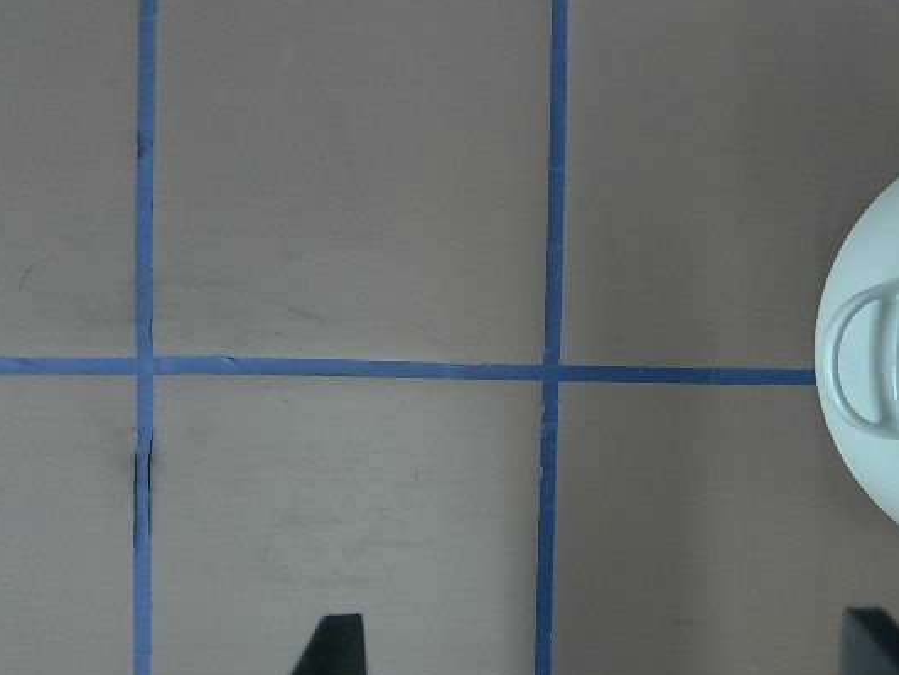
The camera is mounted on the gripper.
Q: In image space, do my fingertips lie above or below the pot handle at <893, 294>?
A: below
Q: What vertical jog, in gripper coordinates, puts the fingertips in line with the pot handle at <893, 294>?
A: up: 0.061 meters
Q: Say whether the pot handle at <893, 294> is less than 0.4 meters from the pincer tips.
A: yes
